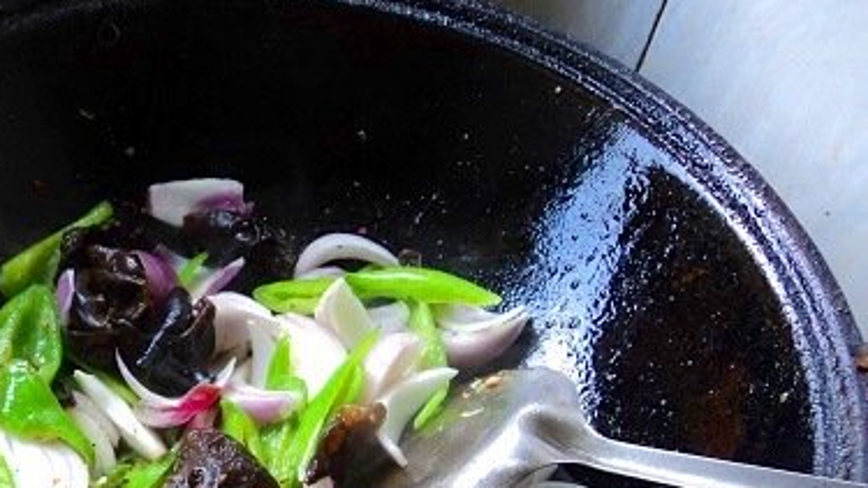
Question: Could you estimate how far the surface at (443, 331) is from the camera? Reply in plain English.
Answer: It's roughly 61.1 centimeters from the lens.

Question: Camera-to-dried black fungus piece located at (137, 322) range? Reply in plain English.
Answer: 58.2 centimeters or so.

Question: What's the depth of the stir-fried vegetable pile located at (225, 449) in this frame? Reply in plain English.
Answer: 55.0 centimeters from the camera.

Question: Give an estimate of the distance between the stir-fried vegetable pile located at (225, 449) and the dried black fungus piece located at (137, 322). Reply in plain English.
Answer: Looks like 5.9 centimeters.

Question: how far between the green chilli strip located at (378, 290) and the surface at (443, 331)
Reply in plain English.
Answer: The distance is about 2.6 centimeters.

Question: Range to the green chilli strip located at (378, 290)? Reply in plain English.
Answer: About 61.0 centimeters from the camera.

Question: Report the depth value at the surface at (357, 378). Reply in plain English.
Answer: That's 57.6 centimeters.

